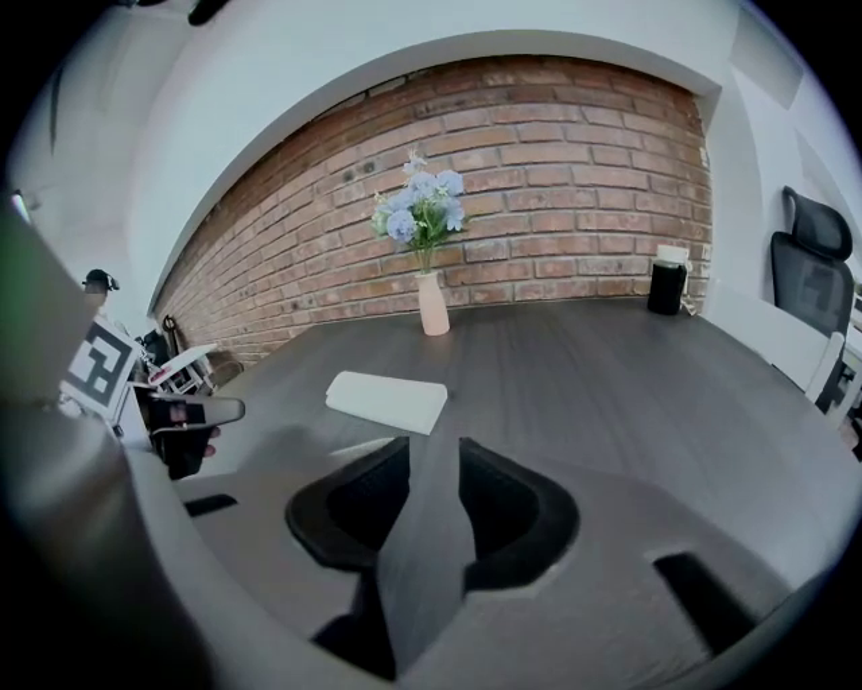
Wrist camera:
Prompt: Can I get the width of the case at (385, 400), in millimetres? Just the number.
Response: 58

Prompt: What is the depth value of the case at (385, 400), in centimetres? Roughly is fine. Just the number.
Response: 23

